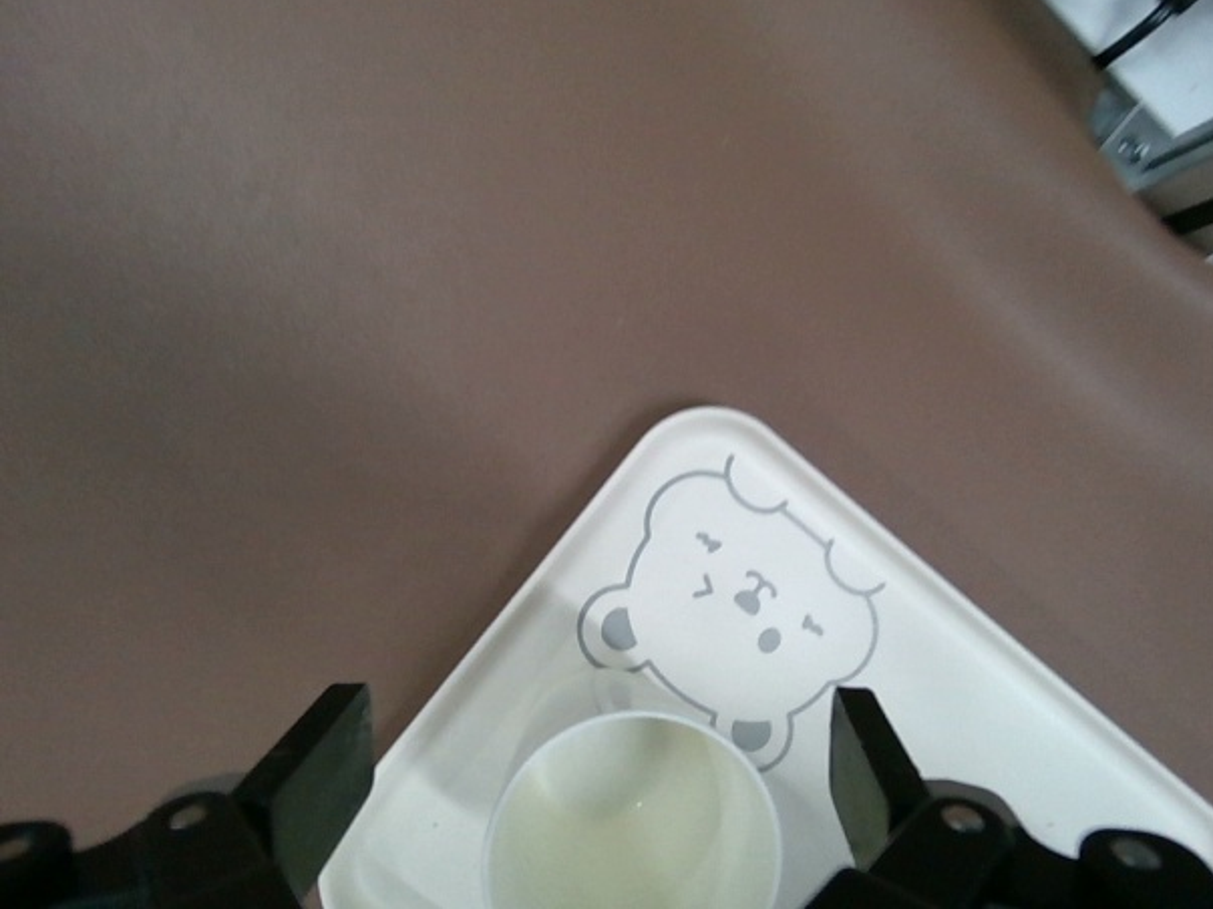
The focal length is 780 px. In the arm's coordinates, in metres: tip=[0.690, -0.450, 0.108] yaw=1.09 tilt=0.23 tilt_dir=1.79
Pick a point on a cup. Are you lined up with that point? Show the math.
Cup: at (634, 829)
Spot straight below the gripper: (565, 632)
Gap right in the image: about 0.023 m
Gap up in the image: about -0.067 m
Image right, in the arm's axes = (cos(yaw), sin(yaw)) = (cos(1.09), sin(1.09)) = (0.462, 0.887)
Image up, in the arm's axes = (-sin(yaw), cos(yaw)) = (-0.887, 0.462)
Move = gap right * image right + gap up * image up = 0.023 * (0.462, 0.887) + (-0.067) * (-0.887, 0.462) = (0.070, -0.011) m
Target = tip + move = (0.690, -0.450) + (0.070, -0.011) = (0.760, -0.461) m
Distance to move = sqrt(0.070^2 + (-0.011)^2) = 0.071 m
Lined up (within 0.02 m)? 0.071 >= 0.02, so no
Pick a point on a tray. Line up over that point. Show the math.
Tray: at (1006, 731)
Spot straight below the gripper: (565, 632)
Gap right in the image: about 0.170 m
Gap up in the image: about -0.047 m
Image right, in the arm's axes = (cos(yaw), sin(yaw)) = (cos(1.09), sin(1.09)) = (0.462, 0.887)
Image up, in the arm's axes = (-sin(yaw), cos(yaw)) = (-0.887, 0.462)
Move = gap right * image right + gap up * image up = 0.170 * (0.462, 0.887) + (-0.047) * (-0.887, 0.462) = (0.120, 0.129) m
Target = tip + move = (0.690, -0.450) + (0.120, 0.129) = (0.810, -0.321) m
Distance to move = sqrt(0.120^2 + 0.129^2) = 0.176 m
Lined up before the move (within 0.02 m)? 0.176 >= 0.02, so no
